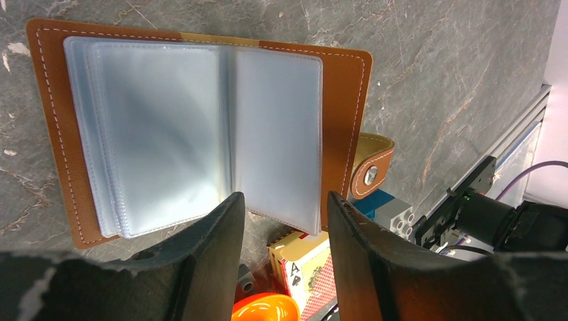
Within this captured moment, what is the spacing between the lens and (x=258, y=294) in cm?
20.9

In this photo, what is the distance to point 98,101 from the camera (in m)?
0.12

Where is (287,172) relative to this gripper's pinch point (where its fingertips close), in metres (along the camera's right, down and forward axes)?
(0.001, -0.013, 0.009)

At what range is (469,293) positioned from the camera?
0.124ft

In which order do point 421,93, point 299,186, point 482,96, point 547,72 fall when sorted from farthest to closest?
point 547,72 > point 482,96 > point 421,93 > point 299,186

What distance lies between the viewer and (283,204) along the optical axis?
0.17m

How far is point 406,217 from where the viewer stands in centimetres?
26.4

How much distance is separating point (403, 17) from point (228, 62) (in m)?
0.16

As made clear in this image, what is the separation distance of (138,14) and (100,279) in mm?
128

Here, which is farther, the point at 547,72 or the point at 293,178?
the point at 547,72

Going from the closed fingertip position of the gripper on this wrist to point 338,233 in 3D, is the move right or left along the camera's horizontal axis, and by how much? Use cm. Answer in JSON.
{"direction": "right", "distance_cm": 2.1}

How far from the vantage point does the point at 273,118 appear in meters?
0.15

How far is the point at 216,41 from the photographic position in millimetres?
151

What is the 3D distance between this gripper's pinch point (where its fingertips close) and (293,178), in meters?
0.01

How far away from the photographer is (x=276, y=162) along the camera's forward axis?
0.16 m

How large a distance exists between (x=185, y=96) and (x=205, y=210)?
0.217 ft

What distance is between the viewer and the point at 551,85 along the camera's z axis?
52.1 cm

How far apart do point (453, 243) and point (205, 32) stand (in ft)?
1.54

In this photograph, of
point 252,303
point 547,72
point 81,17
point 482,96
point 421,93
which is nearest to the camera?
point 81,17

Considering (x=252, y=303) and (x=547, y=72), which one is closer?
(x=252, y=303)

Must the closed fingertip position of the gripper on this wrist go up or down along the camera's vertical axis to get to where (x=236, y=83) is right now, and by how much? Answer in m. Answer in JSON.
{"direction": "up", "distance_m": 0.060}

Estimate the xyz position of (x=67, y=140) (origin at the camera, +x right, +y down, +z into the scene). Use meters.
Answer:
(-0.097, -0.009, 0.126)

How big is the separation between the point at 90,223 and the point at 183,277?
4.35 inches

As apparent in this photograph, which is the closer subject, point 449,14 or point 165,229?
point 165,229

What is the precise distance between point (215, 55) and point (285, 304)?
18.6 centimetres

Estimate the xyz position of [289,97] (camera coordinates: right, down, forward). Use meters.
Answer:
(0.000, -0.031, 0.143)

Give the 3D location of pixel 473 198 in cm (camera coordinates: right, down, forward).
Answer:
(26.3, 5.4, 41.0)
